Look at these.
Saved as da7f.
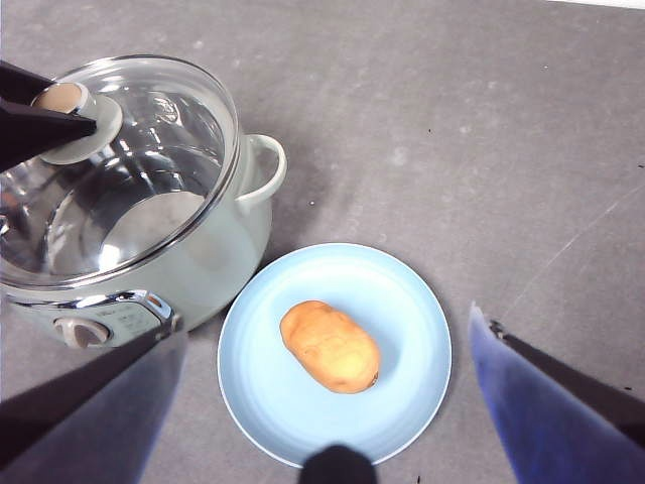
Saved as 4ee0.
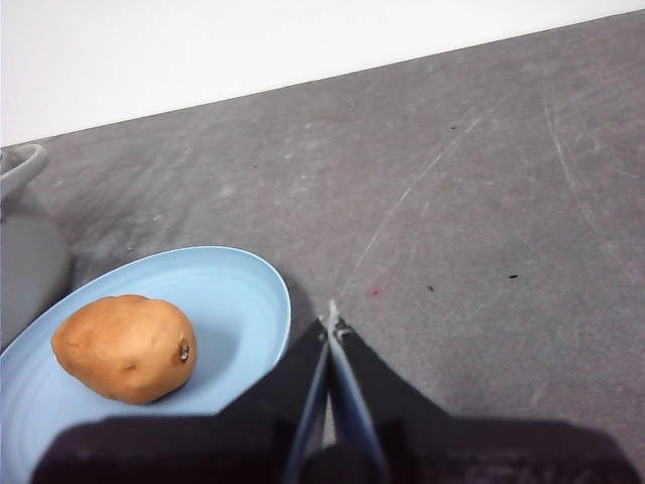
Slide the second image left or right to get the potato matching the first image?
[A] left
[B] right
[B]
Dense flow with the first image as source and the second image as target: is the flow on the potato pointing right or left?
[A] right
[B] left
[B]
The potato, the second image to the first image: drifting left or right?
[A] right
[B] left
[A]
